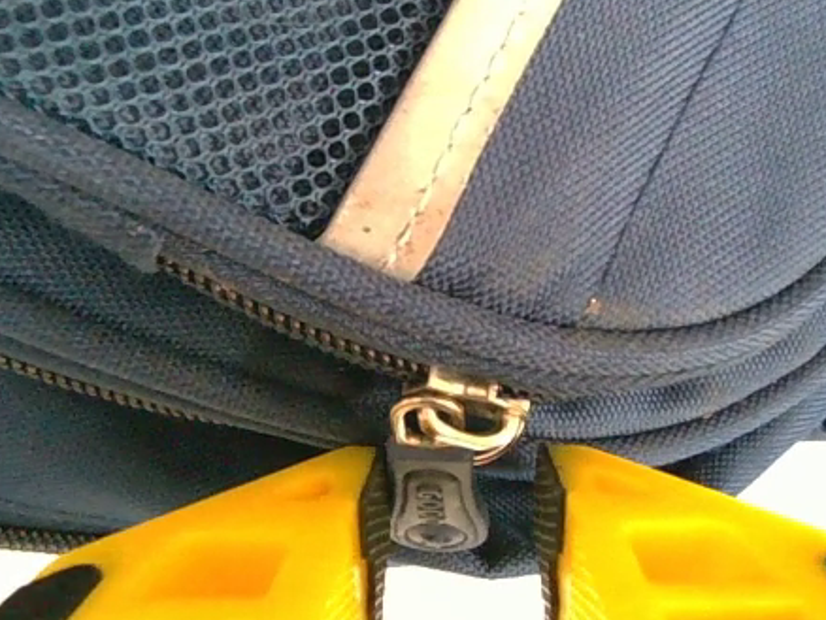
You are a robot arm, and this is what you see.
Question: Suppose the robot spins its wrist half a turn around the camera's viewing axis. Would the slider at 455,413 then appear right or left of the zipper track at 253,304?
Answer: Left

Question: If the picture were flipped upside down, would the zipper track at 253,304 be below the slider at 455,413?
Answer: Yes

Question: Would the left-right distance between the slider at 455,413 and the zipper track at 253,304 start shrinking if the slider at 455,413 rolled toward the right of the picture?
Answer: No

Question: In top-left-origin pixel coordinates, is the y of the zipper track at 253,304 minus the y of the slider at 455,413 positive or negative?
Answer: Negative

